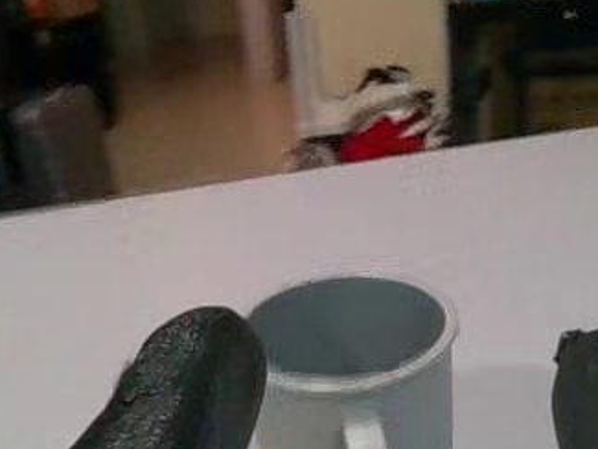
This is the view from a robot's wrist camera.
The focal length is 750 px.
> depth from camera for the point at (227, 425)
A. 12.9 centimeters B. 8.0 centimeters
B. 8.0 centimeters
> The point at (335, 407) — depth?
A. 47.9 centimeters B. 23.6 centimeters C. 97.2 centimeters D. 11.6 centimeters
B. 23.6 centimeters
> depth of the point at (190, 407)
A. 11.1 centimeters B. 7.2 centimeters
B. 7.2 centimeters
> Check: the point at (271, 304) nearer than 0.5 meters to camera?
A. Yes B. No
A. Yes
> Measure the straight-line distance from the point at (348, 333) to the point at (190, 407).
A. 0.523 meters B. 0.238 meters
B. 0.238 meters
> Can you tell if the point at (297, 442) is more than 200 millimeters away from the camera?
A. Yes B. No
A. Yes
